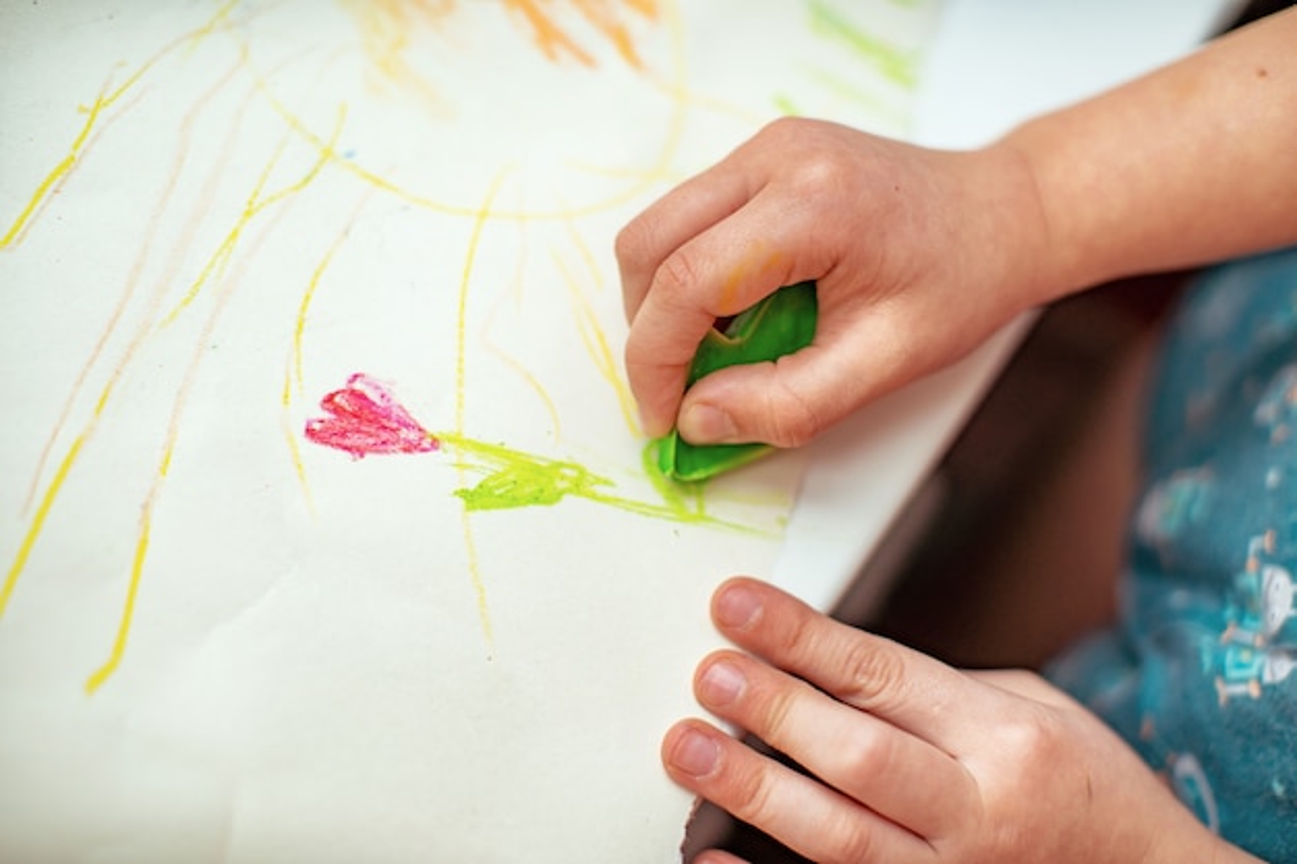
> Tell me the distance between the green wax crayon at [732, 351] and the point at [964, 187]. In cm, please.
About 6.3 cm.
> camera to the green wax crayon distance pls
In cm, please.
About 29.6 cm.
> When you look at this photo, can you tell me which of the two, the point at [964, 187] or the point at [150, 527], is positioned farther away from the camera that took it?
The point at [964, 187].
